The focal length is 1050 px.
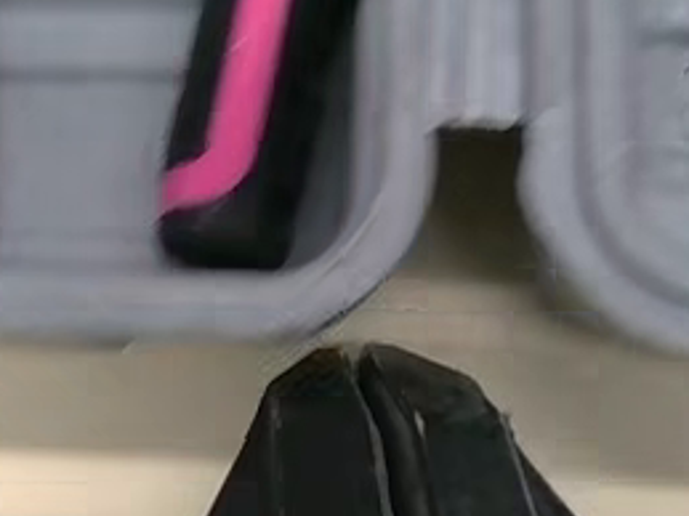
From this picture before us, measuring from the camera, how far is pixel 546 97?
0.09 m

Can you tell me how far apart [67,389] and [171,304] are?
0.058ft

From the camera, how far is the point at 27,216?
0.330ft

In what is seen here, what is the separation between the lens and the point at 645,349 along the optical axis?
94mm

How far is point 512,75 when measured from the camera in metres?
0.09

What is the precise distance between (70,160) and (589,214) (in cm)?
5.0

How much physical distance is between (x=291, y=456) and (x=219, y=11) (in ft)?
0.14

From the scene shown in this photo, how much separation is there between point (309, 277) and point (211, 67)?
24mm

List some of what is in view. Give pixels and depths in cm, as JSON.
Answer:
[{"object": "hinge", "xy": [480, 57], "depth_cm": 9.0}]

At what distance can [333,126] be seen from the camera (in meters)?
0.10

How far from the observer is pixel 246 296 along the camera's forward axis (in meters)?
0.08

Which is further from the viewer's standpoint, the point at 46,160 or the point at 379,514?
the point at 46,160

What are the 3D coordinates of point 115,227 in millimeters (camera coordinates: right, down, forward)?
(-22, -3, 99)

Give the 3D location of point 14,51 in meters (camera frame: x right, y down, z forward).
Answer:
(-0.034, -0.021, 0.104)

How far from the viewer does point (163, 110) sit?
10.2 cm

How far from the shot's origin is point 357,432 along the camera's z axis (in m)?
0.08
